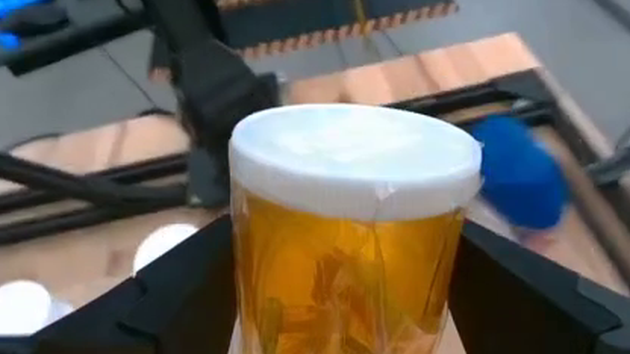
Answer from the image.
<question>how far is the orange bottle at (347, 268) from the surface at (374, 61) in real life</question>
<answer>202.8 cm</answer>
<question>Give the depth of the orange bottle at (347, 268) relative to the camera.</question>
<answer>8.4 cm</answer>
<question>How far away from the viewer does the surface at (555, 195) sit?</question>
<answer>25.0 cm</answer>
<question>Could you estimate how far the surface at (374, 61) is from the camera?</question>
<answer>203.4 cm</answer>
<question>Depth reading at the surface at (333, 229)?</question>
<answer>8.2 cm</answer>
